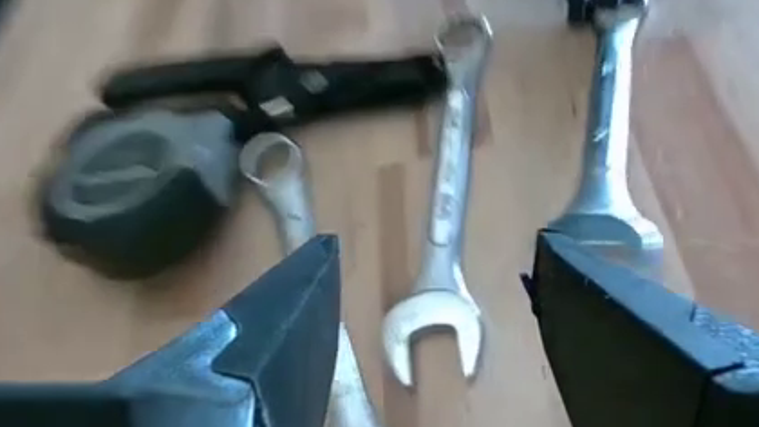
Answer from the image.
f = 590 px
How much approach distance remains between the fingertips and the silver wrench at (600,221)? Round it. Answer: That'd be 6cm.
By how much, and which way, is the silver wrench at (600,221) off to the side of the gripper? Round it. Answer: Should be 5cm to the right.
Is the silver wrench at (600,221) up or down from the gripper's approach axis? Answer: It's down.
